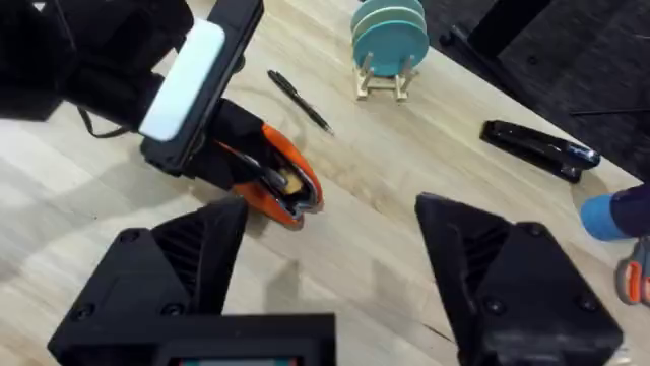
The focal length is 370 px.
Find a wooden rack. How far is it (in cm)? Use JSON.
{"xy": [401, 84], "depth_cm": 60.9}
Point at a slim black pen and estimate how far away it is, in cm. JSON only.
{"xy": [300, 100], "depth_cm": 58.8}
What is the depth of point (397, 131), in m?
0.607
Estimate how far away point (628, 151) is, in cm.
173.3
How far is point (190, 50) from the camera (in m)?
0.233
